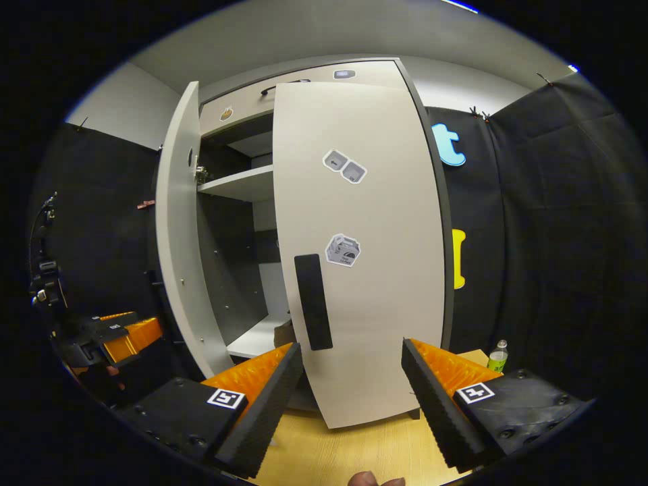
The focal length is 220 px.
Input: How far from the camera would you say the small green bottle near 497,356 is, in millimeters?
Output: About 425 millimeters.
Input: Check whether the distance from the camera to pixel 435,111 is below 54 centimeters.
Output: no
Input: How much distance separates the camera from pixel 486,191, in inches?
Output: The camera is 33.5 inches from pixel 486,191.
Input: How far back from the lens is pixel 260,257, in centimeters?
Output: It's roughly 70.2 centimeters from the lens.
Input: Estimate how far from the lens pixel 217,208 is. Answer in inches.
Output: 20.0 inches from the camera.
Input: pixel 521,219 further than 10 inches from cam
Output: yes
